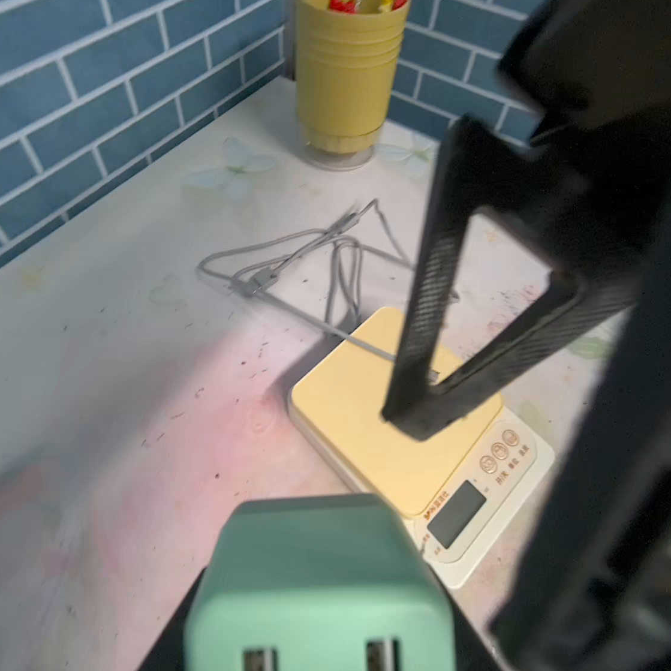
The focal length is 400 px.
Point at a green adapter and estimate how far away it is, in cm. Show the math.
Position in the image: (374, 624)
Edges: (200, 583), (438, 583)
Apparent size = 438 - 200 = 238 px
Actual size ≈ 4.1 cm
Distance = focal length * actual size / apparent size = 400 * 4.1 / 238 = 6.9 cm
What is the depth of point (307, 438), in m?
0.318
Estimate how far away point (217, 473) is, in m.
0.306
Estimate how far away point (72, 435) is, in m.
0.314
